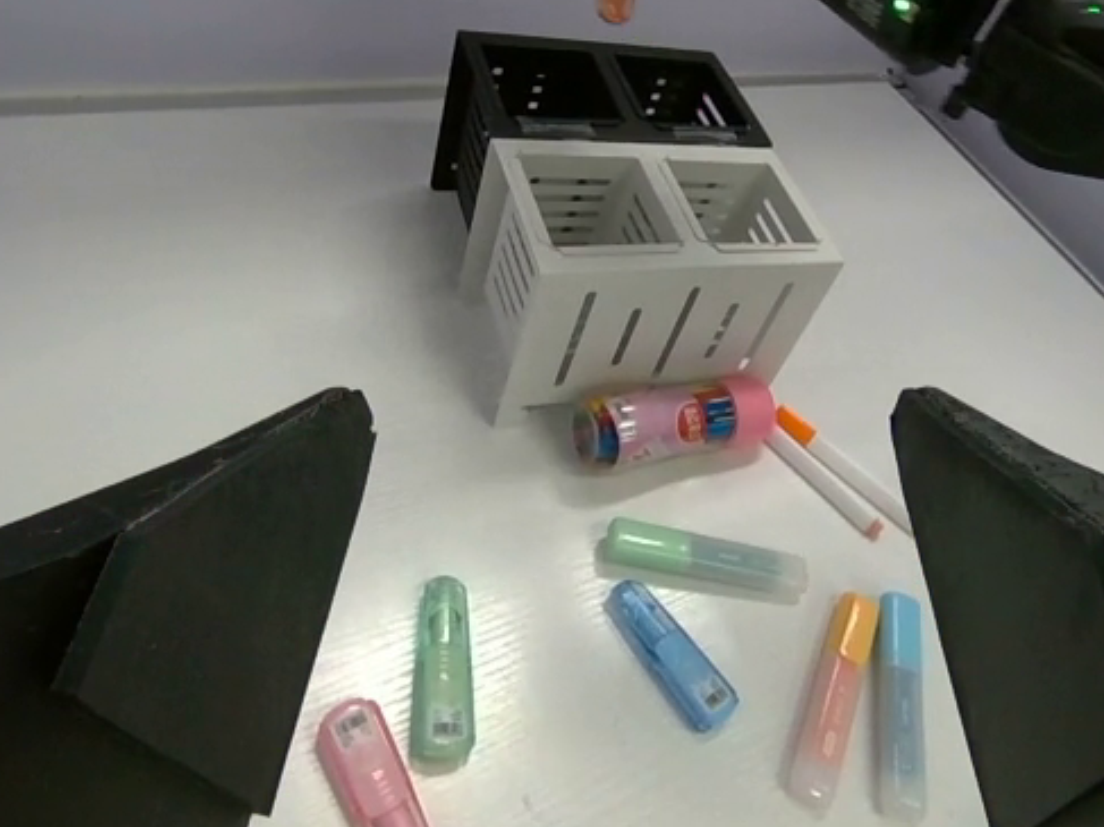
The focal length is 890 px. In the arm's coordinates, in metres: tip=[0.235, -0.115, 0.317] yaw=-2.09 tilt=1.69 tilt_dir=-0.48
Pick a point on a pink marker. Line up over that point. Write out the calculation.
Pink marker: pixel (375, 769)
Spot straight below the gripper: below the picture
Gap right in the picture ≈ -0.026 m
Gap up in the picture ≈ 0.036 m
Picture right, in the arm's axes = (cos(yaw), sin(yaw)) = (cos(-2.09), sin(-2.09)) = (-0.496, -0.868)
Picture up, in the arm's axes = (-sin(yaw), cos(yaw)) = (0.868, -0.496)
Move = gap right × picture right + gap up × picture up = -0.026 × (-0.496, -0.868) + 0.036 × (0.868, -0.496) = (0.044, 0.005) m
Goal = tip + move = (0.235, -0.115) + (0.044, 0.005) = (0.279, -0.110) m
Distance to move = √(0.044² + 0.005²) = 0.044 m
Lined up to begin with (within 0.02 m)? 0.044 ≥ 0.02, so no
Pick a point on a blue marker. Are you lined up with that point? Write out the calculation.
Blue marker: pixel (669, 655)
Spot straight below the gripper: below the picture
Gap right in the picture ≈ 0.104 m
Gap up in the picture ≈ 0.103 m
Picture right, in the arm's axes = (cos(yaw), sin(yaw)) = (cos(-2.09), sin(-2.09)) = (-0.496, -0.868)
Picture up, in the arm's axes = (-sin(yaw), cos(yaw)) = (0.868, -0.496)
Move = gap right × picture right + gap up × picture up = 0.104 × (-0.496, -0.868) + 0.103 × (0.868, -0.496) = (0.038, -0.141) m
Goal = tip + move = (0.235, -0.115) + (0.038, -0.141) = (0.273, -0.256) m
Distance to move = √(0.038² + (-0.141)²) = 0.146 m
Lined up (within 0.02 m)? 0.146 ≥ 0.02, so no
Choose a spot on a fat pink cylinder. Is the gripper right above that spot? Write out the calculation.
Fat pink cylinder: pixel (665, 422)
Spot straight below the gripper: below the picture
Gap right in the picture ≈ 0.091 m
Gap up in the picture ≈ 0.225 m
Picture right, in the arm's axes = (cos(yaw), sin(yaw)) = (cos(-2.09), sin(-2.09)) = (-0.496, -0.868)
Picture up, in the arm's axes = (-sin(yaw), cos(yaw)) = (0.868, -0.496)
Move = gap right × picture right + gap up × picture up = 0.091 × (-0.496, -0.868) + 0.225 × (0.868, -0.496) = (0.150, -0.191) m
Goal = tip + move = (0.235, -0.115) + (0.150, -0.191) = (0.385, -0.306) m
Distance to move = √(0.150² + (-0.191)²) = 0.243 m
Lined up (within 0.02 m)? 0.243 ≥ 0.02, so no
